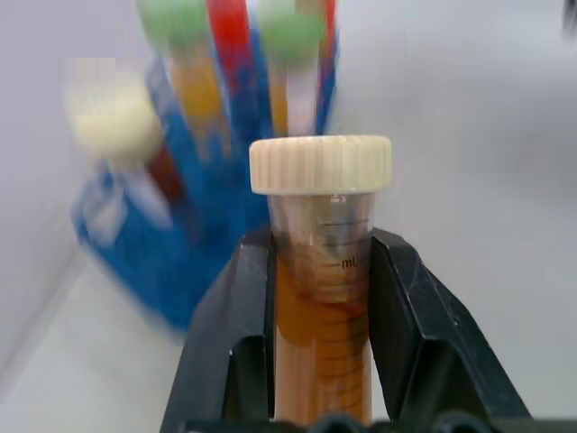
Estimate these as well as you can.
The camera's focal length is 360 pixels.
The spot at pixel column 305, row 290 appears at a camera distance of 8 centimeters.
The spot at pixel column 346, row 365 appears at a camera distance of 9 centimeters.
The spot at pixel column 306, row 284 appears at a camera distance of 8 centimeters.
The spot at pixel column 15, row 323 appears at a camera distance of 22 centimeters.
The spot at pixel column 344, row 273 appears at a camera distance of 8 centimeters.
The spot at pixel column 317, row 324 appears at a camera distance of 8 centimeters.
